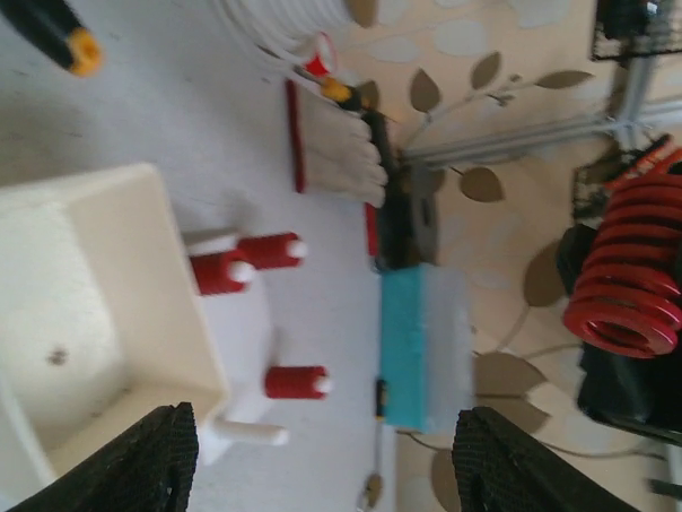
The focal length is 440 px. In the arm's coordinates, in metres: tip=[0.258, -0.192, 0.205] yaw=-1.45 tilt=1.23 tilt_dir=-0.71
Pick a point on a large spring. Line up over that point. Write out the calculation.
Large spring: at (622, 310)
Going straight down, the gripper lands: left of the picture
Error right in the picture ~ 0.075 m
Error up in the picture ~ 0.032 m
Picture right, in the arm's axes = (cos(yaw), sin(yaw)) = (cos(-1.45), sin(-1.45)) = (0.121, -0.993)
Picture up, in the arm's axes = (-sin(yaw), cos(yaw)) = (0.993, 0.121)
Move = error right * picture right + error up * picture up = 0.075 * (0.121, -0.993) + 0.032 * (0.993, 0.121) = (0.041, -0.071) m
Target = tip + move = (0.258, -0.192) + (0.041, -0.071) = (0.299, -0.263) m
Length of the move = sqrt(0.041**2 + (-0.071)**2) = 0.082 m
Lined up before the move (within 0.02 m)? 0.082 >= 0.02, so no
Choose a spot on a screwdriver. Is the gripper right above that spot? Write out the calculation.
Screwdriver: at (47, 23)
Going straight down, the gripper lands: left of the picture
Error right in the picture ~ 0.016 m
Error up in the picture ~ 0.197 m
Picture right, in the arm's axes = (cos(yaw), sin(yaw)) = (cos(-1.45), sin(-1.45)) = (0.121, -0.993)
Picture up, in the arm's axes = (-sin(yaw), cos(yaw)) = (0.993, 0.121)
Move = error right * picture right + error up * picture up = 0.016 * (0.121, -0.993) + 0.197 * (0.993, 0.121) = (0.198, 0.008) m
Target = tip + move = (0.258, -0.192) + (0.198, 0.008) = (0.456, -0.184) m
Length of the move = sqrt(0.198**2 + 0.008**2) = 0.198 m
Lined up (within 0.02 m)? 0.198 >= 0.02, so no
